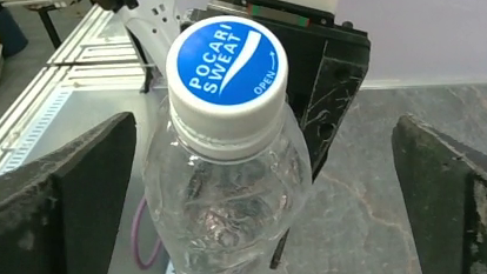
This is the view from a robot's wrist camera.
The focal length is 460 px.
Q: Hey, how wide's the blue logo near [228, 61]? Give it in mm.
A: 24
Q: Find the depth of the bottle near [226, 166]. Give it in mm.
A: 124
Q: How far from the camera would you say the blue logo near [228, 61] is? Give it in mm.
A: 110
